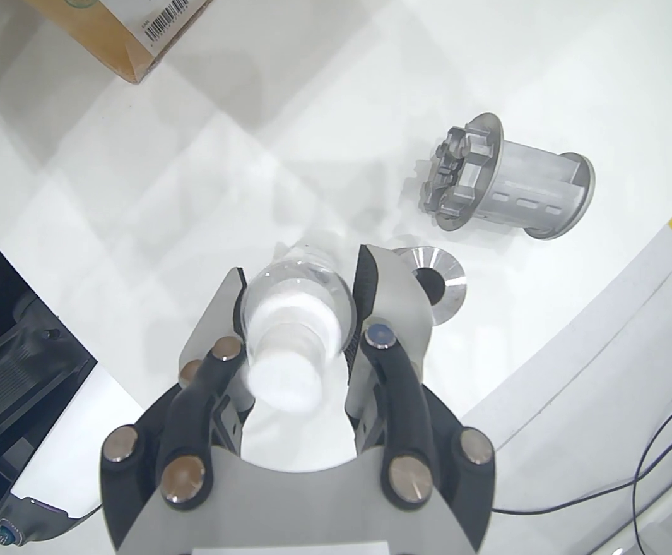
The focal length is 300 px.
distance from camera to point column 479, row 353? Point column 479, row 353 sits about 0.203 m away.
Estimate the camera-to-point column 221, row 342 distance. Its depth is about 0.089 m.
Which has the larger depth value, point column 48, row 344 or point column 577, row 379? It would be point column 577, row 379.
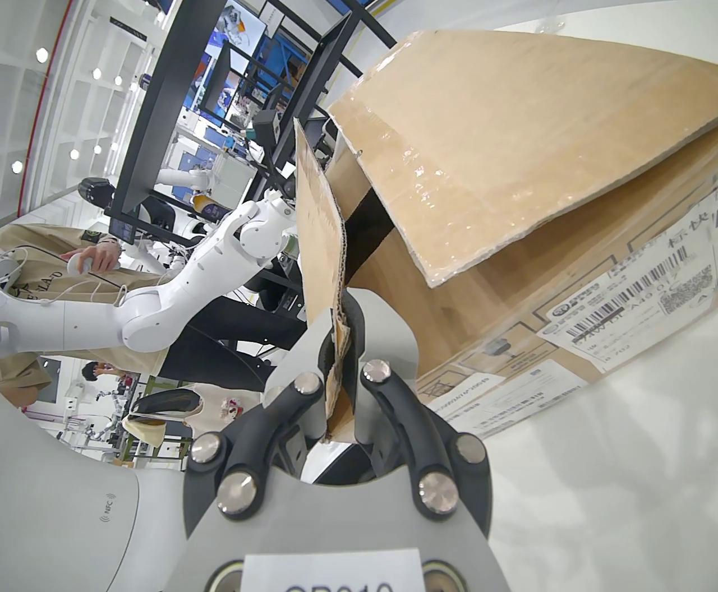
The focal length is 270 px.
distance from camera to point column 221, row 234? Point column 221, row 234 sits about 0.487 m away.
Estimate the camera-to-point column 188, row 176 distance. Its depth is about 1.553 m.
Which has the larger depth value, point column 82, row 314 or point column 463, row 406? It would be point column 82, row 314.
